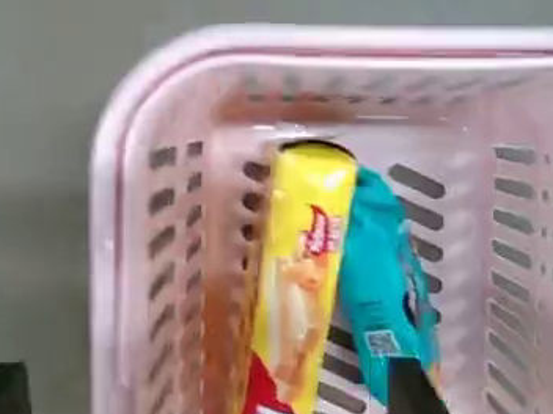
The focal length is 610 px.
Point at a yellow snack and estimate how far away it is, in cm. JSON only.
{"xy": [313, 181], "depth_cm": 25.2}
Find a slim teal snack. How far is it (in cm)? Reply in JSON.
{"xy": [379, 267], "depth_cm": 30.0}
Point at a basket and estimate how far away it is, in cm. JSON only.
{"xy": [547, 156], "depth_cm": 26.6}
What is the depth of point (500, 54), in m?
0.19
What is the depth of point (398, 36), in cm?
19.1
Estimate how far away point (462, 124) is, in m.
0.33
